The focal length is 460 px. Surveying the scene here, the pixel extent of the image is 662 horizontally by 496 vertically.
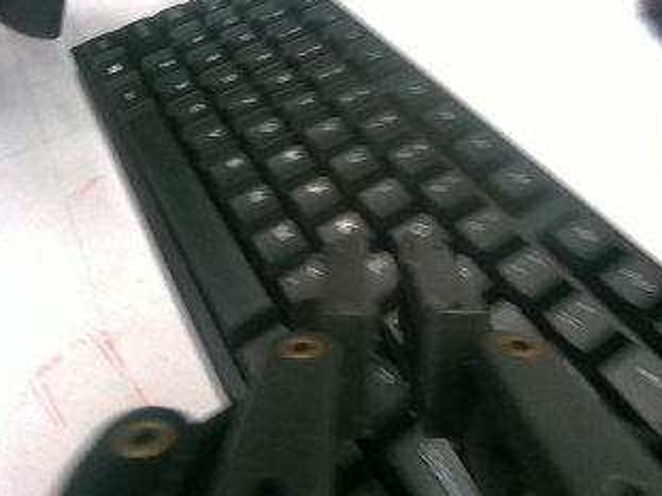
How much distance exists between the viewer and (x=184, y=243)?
0.156m

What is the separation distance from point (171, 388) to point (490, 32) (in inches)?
8.92

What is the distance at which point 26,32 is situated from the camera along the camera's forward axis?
161 mm

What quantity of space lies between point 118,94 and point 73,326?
0.340ft

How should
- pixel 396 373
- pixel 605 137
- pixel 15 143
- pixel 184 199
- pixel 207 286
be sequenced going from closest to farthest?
pixel 396 373
pixel 207 286
pixel 184 199
pixel 605 137
pixel 15 143

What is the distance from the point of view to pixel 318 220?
0.153m

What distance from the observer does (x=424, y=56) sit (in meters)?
0.232

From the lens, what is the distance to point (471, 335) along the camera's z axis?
74mm

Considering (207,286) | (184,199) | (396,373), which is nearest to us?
(396,373)

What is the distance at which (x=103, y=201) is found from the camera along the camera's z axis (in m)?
0.192

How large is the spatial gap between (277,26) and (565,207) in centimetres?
15.4

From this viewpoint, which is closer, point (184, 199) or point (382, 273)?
point (382, 273)

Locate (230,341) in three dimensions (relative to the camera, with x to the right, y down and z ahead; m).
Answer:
(-0.029, 0.027, 0.135)

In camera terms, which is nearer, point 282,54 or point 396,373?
point 396,373

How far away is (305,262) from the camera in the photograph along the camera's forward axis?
144 mm

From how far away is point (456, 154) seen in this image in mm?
165

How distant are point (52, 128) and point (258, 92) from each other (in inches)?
4.06

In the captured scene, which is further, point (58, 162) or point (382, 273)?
point (58, 162)

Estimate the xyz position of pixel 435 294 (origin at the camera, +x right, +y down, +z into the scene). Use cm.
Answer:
(1.8, 0.8, 7.8)

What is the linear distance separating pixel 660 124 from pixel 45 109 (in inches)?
11.20

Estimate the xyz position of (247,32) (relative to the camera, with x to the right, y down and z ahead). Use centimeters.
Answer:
(-3.9, -10.1, 21.8)

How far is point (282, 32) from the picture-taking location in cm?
21.6

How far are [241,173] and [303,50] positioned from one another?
0.075m
